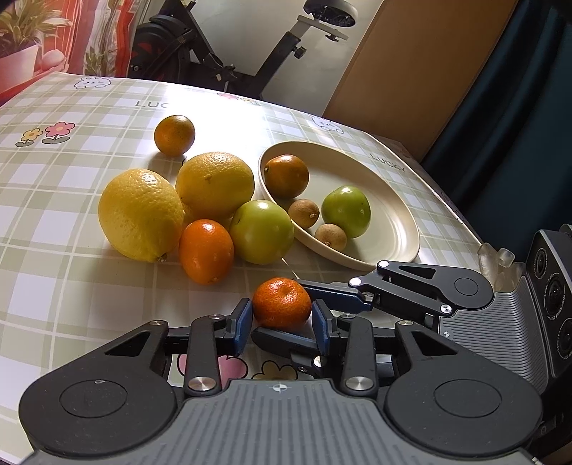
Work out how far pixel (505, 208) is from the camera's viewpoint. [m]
Maybe 0.425 m.

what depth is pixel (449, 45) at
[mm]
It's about 443 mm away.

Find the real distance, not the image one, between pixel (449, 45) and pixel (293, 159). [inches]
roughly 25.1 in

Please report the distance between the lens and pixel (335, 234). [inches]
Around 8.8 in.

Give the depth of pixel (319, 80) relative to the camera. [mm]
1155 mm.

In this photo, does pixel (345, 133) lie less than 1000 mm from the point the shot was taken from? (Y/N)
Y

